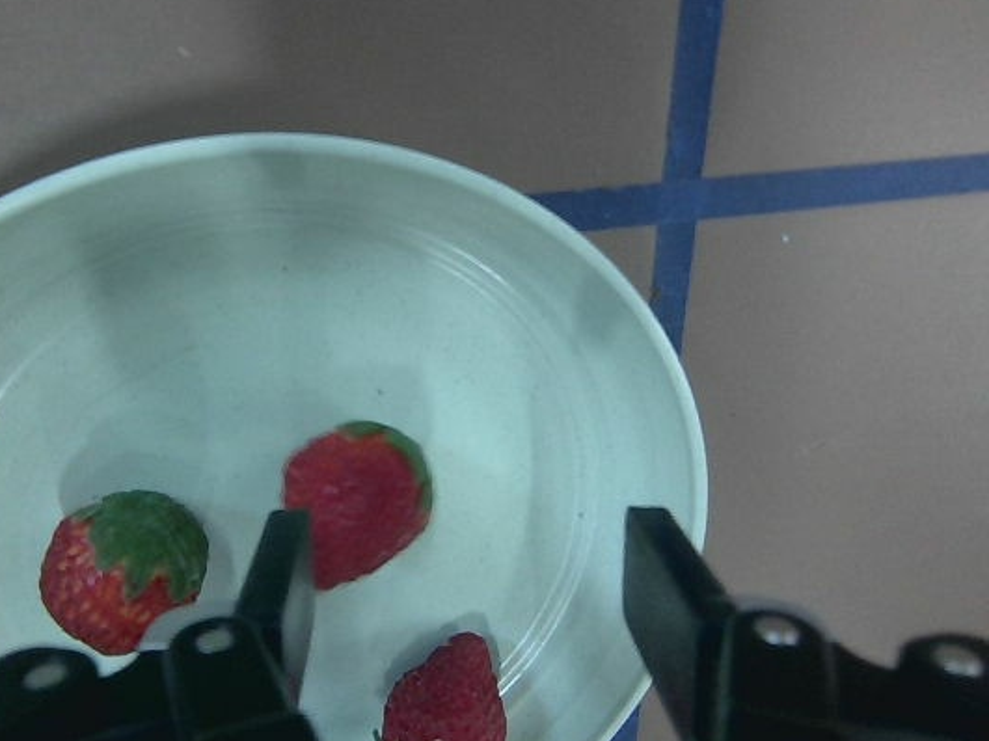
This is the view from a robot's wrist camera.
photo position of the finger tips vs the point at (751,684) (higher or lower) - higher
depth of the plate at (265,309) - 17.8 cm
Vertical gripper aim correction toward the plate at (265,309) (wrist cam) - up
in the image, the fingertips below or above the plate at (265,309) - below
